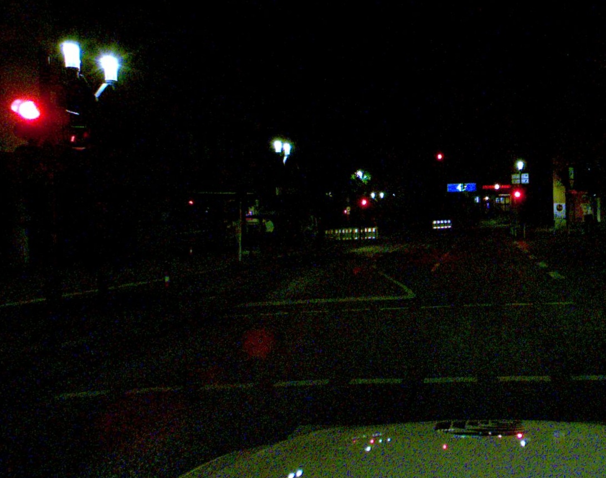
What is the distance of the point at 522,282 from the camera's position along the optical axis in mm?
11061

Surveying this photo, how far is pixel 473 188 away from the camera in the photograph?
59194 mm

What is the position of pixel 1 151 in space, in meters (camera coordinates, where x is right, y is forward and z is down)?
(-8.08, 18.71, -2.52)

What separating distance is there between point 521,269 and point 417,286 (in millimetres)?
3887

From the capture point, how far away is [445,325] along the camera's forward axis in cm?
732

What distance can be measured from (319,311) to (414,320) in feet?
6.89

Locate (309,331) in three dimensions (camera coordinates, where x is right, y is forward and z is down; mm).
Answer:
(172, 7822, 1269)

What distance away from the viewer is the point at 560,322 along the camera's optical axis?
22.6ft

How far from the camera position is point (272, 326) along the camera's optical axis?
8.68 metres

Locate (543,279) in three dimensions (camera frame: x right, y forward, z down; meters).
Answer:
(5.39, 11.32, 0.96)

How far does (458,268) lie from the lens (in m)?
15.5

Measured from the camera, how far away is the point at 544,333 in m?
6.37

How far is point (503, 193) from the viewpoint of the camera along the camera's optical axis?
5905cm

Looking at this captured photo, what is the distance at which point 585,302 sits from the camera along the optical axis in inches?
321

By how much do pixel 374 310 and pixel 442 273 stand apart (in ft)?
19.5
